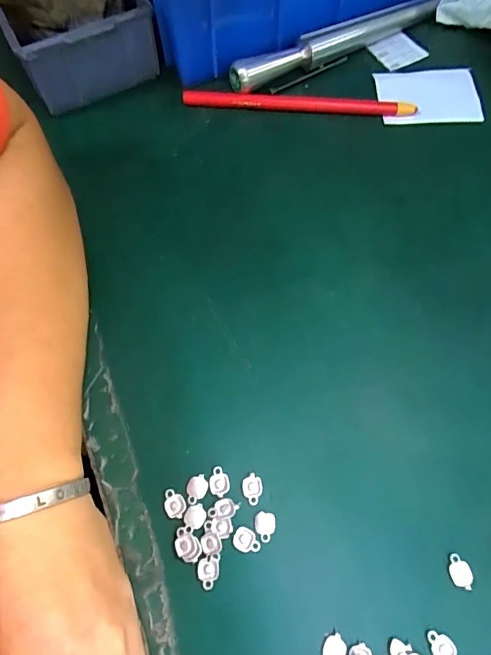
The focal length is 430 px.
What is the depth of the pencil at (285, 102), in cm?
31.7
